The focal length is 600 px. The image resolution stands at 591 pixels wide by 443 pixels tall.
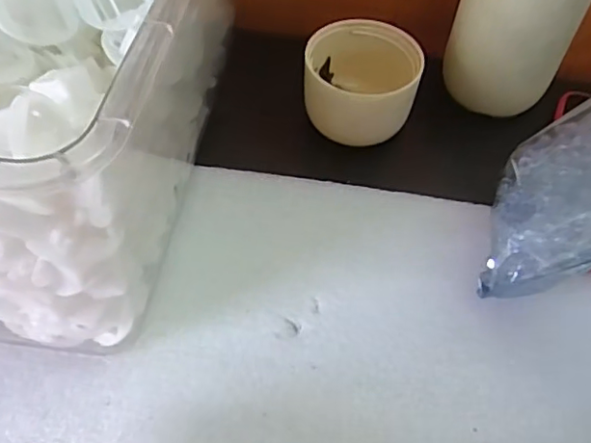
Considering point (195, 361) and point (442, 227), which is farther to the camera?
point (442, 227)

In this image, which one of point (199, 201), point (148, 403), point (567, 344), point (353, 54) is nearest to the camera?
point (148, 403)

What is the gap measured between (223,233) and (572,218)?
16.9 cm

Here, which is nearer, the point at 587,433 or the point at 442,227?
the point at 587,433

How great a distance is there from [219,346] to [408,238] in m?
0.118

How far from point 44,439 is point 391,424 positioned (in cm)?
14.7

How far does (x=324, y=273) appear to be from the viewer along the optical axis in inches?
12.23

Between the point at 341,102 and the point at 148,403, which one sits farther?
the point at 341,102

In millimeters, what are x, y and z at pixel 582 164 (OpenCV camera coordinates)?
(135, -27, 282)

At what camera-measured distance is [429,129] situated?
15.28 inches

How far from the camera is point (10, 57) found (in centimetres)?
22.6

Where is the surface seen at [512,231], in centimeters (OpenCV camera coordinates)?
(9.9, 0.5, 27.2)

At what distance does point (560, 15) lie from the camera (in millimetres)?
330

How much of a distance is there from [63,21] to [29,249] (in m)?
0.102

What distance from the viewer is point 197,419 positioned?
0.850 ft

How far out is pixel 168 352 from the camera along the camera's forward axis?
0.277 m

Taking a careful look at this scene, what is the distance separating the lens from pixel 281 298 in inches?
11.76

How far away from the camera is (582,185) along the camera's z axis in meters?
0.275

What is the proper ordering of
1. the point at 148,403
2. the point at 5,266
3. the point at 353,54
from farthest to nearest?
the point at 353,54, the point at 148,403, the point at 5,266

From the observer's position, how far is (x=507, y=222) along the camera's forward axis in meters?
0.278

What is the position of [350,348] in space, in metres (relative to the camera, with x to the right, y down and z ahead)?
(0.026, 0.060, 0.283)

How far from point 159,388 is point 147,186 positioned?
0.093 meters

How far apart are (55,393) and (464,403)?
180 millimetres
